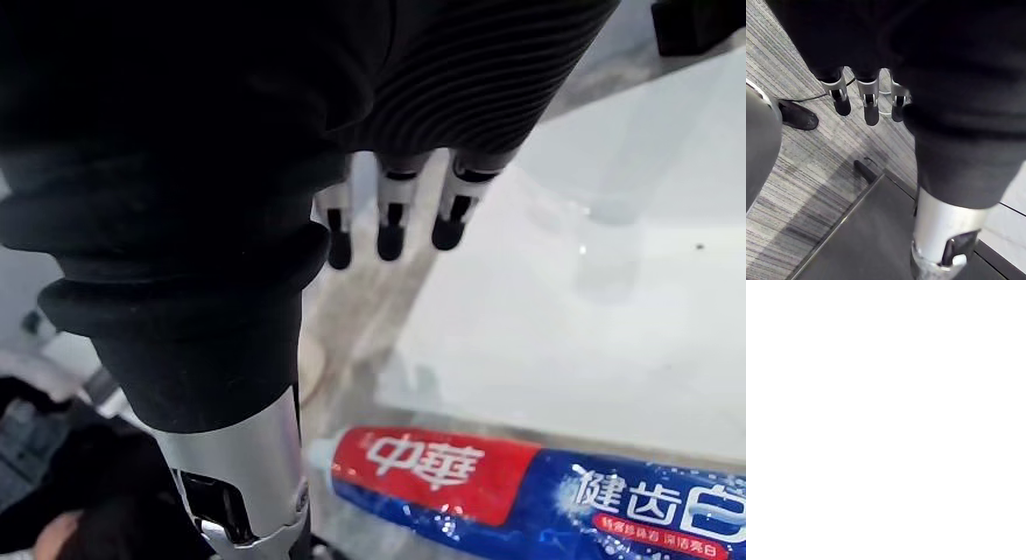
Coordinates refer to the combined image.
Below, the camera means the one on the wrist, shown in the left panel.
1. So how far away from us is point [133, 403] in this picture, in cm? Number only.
6.1
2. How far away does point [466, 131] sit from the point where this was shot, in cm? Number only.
7.5
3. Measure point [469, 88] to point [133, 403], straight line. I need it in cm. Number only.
8.1
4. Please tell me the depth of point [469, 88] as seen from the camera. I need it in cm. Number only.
6.3
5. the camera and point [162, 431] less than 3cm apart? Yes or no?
no
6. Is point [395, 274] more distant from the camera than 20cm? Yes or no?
yes
